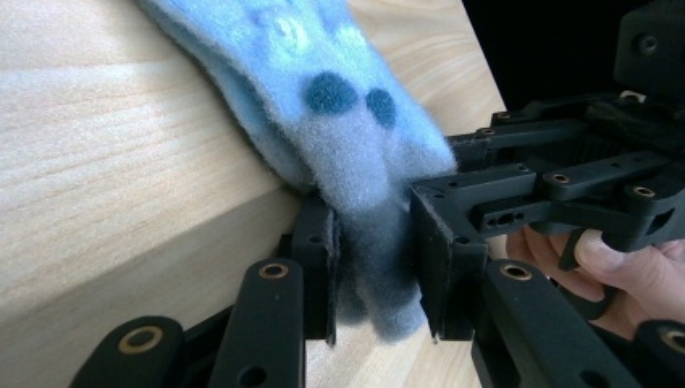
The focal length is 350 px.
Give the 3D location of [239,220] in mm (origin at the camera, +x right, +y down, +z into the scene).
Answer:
(-27, 7, 92)

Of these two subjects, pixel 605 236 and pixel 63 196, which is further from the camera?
pixel 605 236

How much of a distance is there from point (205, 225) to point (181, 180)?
1.2 centimetres

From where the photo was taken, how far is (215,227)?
0.086m

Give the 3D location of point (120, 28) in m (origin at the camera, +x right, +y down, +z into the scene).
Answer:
(-0.052, -0.039, 0.081)

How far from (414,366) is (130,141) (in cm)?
11.9

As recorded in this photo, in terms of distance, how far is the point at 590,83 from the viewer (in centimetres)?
41.1

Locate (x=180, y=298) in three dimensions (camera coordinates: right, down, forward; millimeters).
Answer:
(-35, 23, 76)

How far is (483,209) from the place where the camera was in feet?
0.336

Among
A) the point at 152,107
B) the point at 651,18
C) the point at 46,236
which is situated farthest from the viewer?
the point at 651,18

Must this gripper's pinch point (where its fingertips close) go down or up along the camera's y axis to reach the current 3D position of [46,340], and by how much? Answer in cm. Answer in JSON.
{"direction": "down", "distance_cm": 1.7}

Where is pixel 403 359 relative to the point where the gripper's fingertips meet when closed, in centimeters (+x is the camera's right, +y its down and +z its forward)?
(1.2, 5.2, 1.3)

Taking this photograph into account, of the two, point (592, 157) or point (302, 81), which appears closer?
point (302, 81)

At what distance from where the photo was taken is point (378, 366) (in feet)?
0.381

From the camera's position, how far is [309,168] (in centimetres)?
8.5

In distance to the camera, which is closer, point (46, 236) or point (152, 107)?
point (46, 236)

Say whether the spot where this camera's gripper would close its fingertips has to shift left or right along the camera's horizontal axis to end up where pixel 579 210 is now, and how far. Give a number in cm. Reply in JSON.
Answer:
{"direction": "right", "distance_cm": 6.5}

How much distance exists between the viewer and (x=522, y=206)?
0.109m

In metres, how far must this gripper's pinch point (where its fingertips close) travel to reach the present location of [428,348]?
0.066

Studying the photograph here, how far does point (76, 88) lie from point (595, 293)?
20.3cm

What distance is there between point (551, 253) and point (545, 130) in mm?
56

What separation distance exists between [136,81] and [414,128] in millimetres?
71

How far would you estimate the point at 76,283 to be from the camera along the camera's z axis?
0.063 meters

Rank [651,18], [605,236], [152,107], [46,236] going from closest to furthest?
[46,236] → [152,107] → [605,236] → [651,18]

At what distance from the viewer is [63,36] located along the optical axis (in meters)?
0.072

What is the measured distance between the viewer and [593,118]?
150 mm

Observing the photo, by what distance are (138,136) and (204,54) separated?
0.024 m
